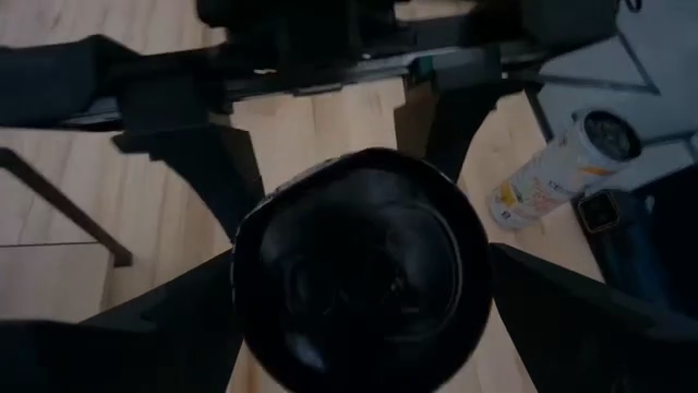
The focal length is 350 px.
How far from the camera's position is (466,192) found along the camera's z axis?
0.444 metres

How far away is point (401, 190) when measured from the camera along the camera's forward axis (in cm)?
7.7

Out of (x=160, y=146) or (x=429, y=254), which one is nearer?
(x=429, y=254)

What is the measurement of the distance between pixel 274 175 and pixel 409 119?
286mm

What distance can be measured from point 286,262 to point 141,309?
0.028 m

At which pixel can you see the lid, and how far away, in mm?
[360,272], 77 mm

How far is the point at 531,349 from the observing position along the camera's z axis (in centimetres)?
8.7

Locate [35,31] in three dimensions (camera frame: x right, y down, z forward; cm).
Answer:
(-37.7, -20.1, 41.8)

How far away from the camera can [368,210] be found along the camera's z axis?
0.077 m

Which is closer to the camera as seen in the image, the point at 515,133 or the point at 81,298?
the point at 81,298

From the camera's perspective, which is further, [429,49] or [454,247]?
[429,49]

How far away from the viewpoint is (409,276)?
0.077 meters

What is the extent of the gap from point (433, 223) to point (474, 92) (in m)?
0.054

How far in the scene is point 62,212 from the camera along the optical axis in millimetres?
221

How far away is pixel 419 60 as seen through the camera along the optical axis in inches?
4.54

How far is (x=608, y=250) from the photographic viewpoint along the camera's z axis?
1.417 ft

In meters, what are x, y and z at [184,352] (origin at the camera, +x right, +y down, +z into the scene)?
(-0.030, 0.027, 0.063)

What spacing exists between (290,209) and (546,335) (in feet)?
0.216
